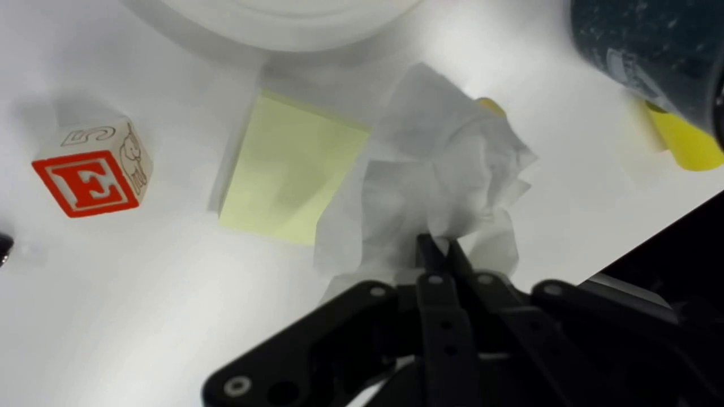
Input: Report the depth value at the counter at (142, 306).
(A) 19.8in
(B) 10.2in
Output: B
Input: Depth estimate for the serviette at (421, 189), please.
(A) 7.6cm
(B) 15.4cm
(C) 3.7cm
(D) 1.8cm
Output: B
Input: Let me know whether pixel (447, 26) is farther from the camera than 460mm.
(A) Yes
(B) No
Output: B
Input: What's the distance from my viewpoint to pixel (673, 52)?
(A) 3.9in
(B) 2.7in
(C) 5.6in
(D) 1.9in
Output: C
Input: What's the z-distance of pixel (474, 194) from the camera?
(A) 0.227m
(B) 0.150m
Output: B
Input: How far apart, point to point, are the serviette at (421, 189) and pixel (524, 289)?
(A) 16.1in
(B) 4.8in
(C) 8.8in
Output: C
